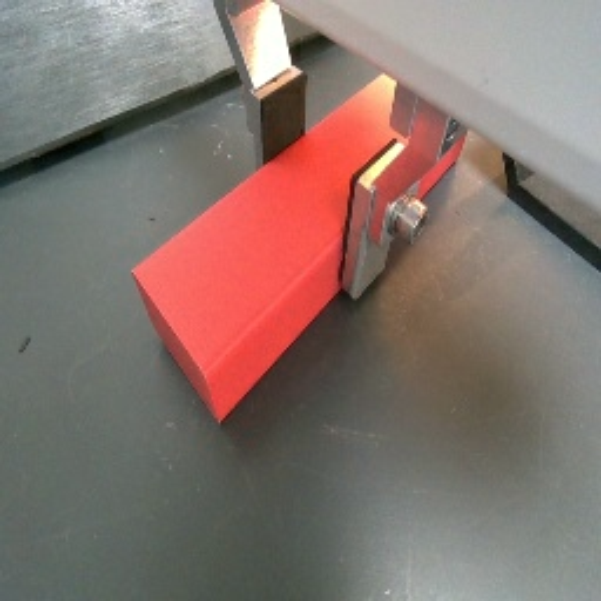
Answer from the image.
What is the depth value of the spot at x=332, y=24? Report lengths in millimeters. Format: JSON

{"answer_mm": 82}

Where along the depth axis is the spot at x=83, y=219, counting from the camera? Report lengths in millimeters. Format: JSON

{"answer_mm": 172}

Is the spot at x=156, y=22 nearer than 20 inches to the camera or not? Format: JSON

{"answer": true}

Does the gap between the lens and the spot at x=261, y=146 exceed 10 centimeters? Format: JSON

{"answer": true}

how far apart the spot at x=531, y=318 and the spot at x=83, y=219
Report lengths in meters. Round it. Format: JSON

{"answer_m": 0.19}

